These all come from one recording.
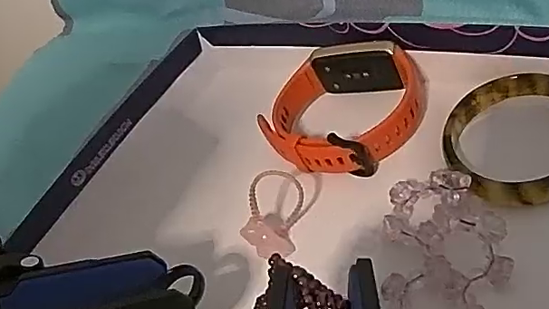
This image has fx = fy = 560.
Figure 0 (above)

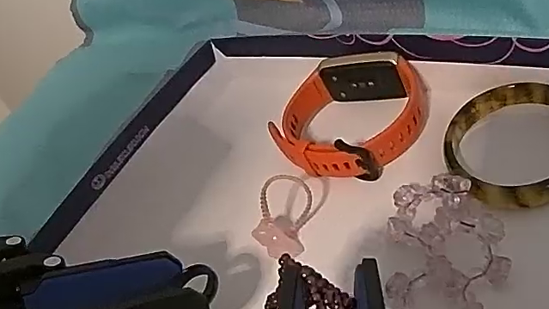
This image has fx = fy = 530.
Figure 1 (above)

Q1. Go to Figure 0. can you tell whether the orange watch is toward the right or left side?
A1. right

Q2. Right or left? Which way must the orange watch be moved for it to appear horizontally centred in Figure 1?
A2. left

